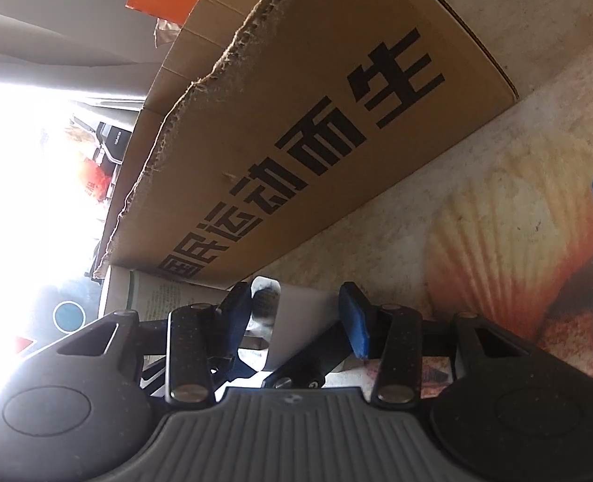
range the spot at pixel (74, 4) to the spot at pixel (42, 249) (mm) ... 1582
distance from the spot at pixel (492, 112) to the spot at pixel (511, 75) (mm) ... 25
the spot at pixel (492, 112) depth (mm) ... 129
